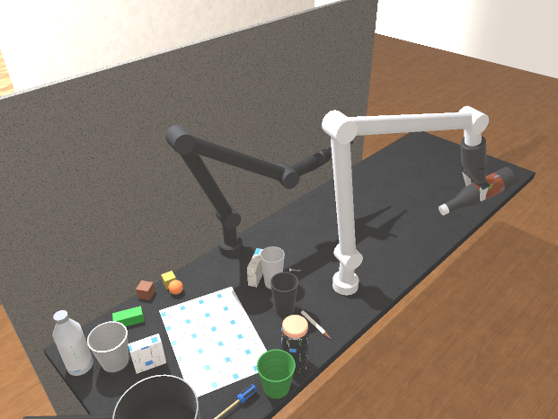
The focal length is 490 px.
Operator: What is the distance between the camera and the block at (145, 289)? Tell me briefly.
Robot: 1.35 meters from the camera.
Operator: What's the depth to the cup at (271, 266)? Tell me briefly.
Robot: About 1.33 meters.
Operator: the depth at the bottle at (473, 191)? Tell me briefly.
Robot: Roughly 1.43 meters from the viewpoint.
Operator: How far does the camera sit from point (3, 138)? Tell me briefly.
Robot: Its depth is about 1.23 meters.
